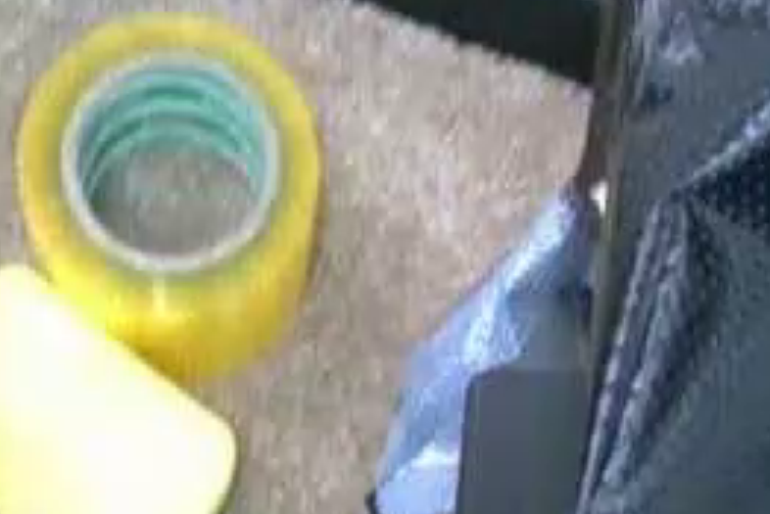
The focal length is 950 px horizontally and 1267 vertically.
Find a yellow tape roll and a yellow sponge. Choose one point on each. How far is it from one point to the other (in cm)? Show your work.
Yellow tape roll: at (154, 77), depth ≈ 42.3 cm
Yellow sponge: at (48, 430), depth ≈ 36.2 cm
Difference across the image ≈ 11.5 cm
Depth difference = 42.3 − 36.2 = 6.1 cm
Total distance = √(difference across the image² + depth difference²) = √(11.5² + 6.1²) = 13.0 cm
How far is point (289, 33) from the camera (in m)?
0.49
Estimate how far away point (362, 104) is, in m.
0.49
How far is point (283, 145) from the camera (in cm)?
42.1
